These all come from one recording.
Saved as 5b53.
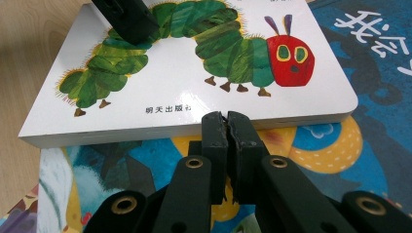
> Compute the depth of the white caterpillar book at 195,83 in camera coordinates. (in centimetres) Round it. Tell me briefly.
About 11 centimeters from the camera.
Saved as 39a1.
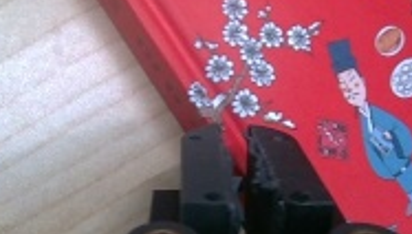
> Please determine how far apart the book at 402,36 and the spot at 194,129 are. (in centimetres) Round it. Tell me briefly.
I'd say 8 centimeters.
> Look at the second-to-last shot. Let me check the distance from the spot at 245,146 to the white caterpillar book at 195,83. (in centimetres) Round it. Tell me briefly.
5 centimeters
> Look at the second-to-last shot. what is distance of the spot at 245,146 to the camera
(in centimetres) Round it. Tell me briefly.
I'd estimate 7 centimeters.
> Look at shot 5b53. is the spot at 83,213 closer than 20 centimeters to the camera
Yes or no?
Yes.
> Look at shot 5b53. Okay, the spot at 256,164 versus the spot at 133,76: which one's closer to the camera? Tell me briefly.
That's the spot at 256,164.
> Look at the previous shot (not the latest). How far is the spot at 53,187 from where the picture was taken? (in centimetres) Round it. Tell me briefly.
Close to 11 centimeters.
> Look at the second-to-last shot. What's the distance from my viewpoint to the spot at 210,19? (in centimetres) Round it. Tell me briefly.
It's roughly 15 centimeters from the lens.
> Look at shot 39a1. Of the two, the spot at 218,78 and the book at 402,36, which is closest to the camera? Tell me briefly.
the spot at 218,78
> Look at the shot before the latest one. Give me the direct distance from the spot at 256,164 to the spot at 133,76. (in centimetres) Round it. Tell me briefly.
Estimated: 8 centimeters.
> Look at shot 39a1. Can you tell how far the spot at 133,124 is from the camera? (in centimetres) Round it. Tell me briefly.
About 11 centimeters.
